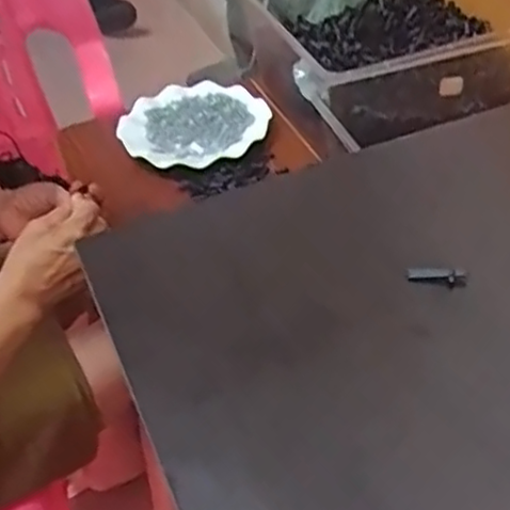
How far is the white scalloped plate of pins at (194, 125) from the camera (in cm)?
96.0
